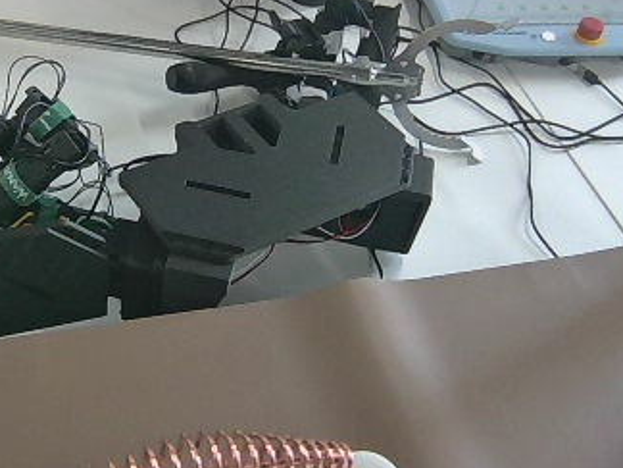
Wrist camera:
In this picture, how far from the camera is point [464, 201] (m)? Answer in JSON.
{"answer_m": 0.936}

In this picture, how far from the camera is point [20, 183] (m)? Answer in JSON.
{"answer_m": 0.708}

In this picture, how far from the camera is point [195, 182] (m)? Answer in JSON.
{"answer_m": 0.708}

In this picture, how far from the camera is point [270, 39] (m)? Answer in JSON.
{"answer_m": 1.041}

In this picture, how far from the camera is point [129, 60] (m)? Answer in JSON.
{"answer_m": 0.977}

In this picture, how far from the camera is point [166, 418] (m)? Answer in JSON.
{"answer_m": 0.595}

